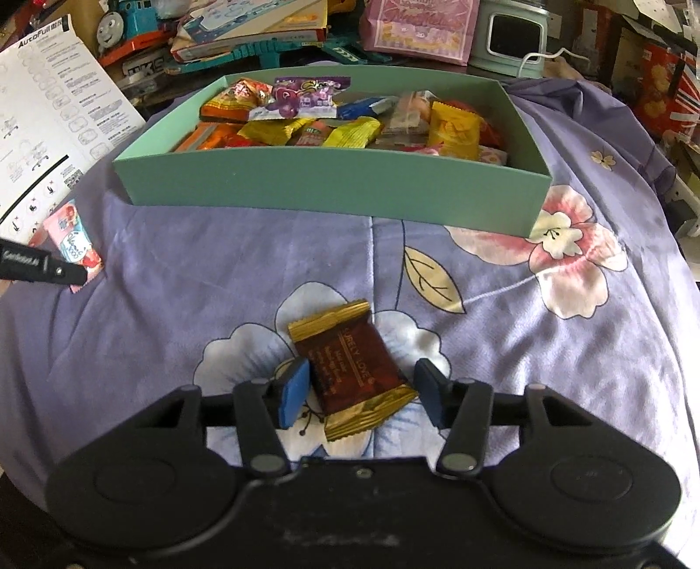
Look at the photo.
[INFO] the small pale green appliance depth (from camera): 439mm.
[INFO] depth reading for the pink bag at pixel (419, 26): 448mm.
[INFO] the spot at pixel (475, 235) camera distance: 229mm.
[INFO] measured depth of the teal box at pixel (328, 179): 220mm.
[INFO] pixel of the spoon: Not visible.
